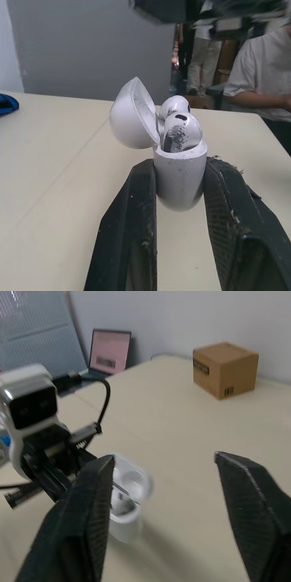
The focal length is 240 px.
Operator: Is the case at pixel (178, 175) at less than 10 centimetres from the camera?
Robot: Yes.
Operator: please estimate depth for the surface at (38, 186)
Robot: 32.8 centimetres.
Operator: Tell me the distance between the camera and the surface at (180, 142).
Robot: 8.1 centimetres.
